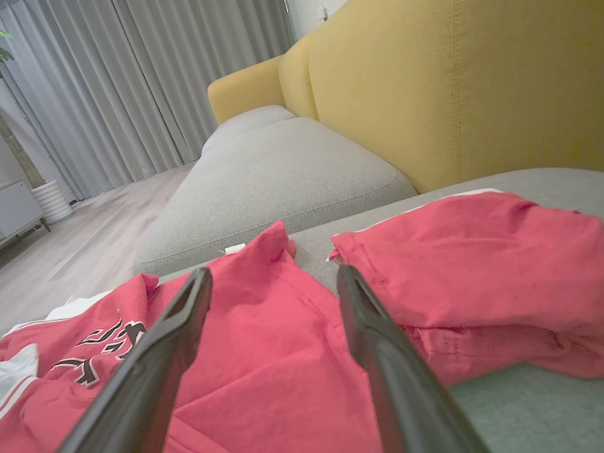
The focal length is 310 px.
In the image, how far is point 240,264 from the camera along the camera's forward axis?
27.2 cm

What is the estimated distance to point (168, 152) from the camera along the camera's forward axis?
11.151ft

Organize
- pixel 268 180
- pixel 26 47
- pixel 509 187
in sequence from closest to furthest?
pixel 509 187
pixel 268 180
pixel 26 47

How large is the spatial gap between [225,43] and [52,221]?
2396 mm

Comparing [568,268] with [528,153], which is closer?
[568,268]

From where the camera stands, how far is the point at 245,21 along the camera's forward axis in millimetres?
3078

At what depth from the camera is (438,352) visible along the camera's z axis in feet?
0.50

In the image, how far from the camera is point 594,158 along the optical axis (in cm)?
52.1

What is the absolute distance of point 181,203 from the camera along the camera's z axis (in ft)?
2.29

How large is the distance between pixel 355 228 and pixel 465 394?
0.709 ft

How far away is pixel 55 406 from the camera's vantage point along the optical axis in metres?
0.17

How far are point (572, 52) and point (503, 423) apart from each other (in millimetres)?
516

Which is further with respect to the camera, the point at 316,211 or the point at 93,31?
the point at 93,31

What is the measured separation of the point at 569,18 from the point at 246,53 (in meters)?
3.24

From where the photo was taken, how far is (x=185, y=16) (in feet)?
9.78

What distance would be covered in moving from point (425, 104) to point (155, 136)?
340.7 cm

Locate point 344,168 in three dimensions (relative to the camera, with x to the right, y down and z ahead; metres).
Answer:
(0.081, -0.112, 0.629)

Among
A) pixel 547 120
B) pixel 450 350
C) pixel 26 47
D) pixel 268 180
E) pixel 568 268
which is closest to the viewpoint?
pixel 450 350

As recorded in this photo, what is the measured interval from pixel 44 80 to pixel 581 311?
13.815 ft

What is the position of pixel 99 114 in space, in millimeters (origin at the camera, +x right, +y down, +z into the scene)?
(-2143, -1195, 3157)

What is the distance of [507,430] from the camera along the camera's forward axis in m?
0.14

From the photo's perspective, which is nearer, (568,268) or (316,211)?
(568,268)

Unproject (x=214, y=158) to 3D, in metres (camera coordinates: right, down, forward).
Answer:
(-0.303, -0.236, 1.073)
